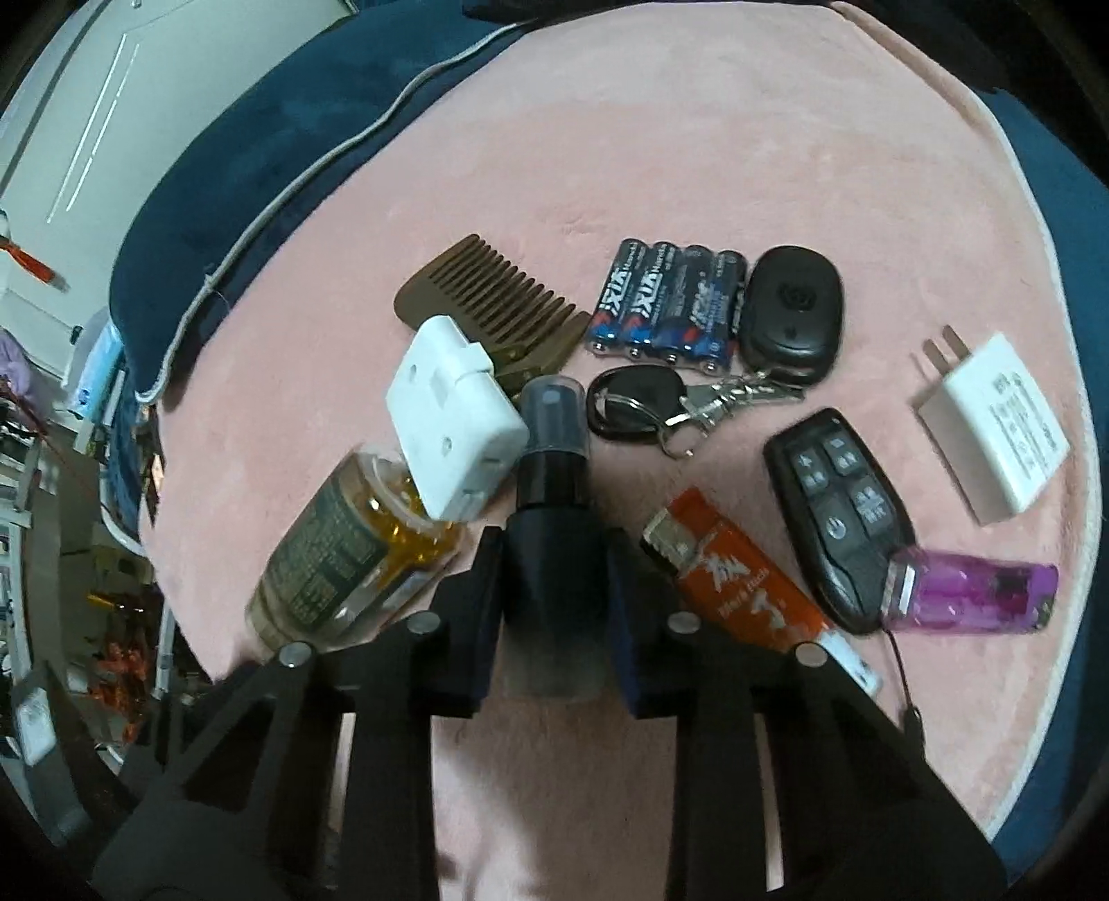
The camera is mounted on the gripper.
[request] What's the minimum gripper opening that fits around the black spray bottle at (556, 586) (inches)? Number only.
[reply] 1.0
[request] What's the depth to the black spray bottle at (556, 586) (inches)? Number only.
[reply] 4.1
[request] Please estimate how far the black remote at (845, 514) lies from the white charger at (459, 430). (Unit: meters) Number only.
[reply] 0.113
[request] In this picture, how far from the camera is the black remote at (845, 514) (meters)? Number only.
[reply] 0.096
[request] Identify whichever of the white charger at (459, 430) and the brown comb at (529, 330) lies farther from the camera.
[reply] brown comb
